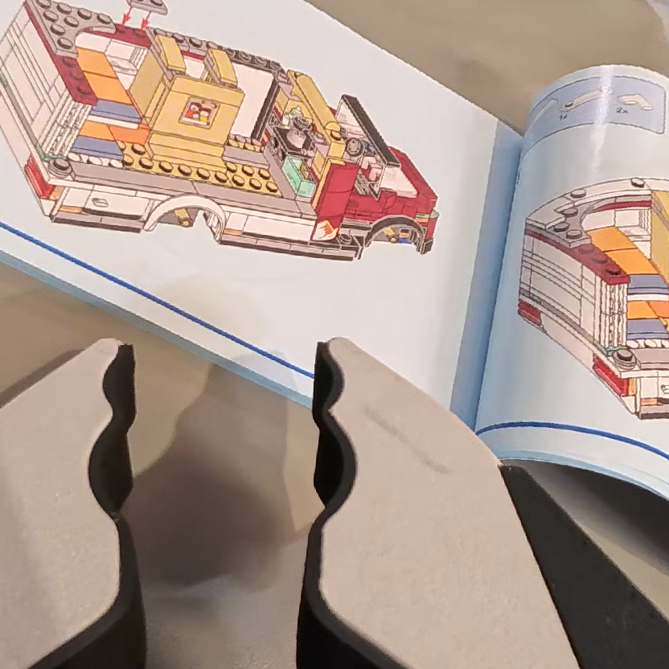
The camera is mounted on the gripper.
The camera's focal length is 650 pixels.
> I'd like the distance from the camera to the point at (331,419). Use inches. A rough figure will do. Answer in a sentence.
In camera coordinates, the point at (331,419) has a depth of 4 in.
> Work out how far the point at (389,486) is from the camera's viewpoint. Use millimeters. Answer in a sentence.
The point at (389,486) appears at a camera distance of 91 mm.
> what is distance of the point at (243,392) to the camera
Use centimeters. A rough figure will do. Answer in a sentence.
From the viewpoint of this photo, the point at (243,392) is 16 cm away.
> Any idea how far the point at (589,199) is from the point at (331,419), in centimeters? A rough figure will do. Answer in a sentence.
A straight line from the point at (589,199) to the point at (331,419) would be 12 cm long.
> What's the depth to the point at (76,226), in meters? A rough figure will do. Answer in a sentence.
The estimated depth of the point at (76,226) from the camera is 0.15 m.
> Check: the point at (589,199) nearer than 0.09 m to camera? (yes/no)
no
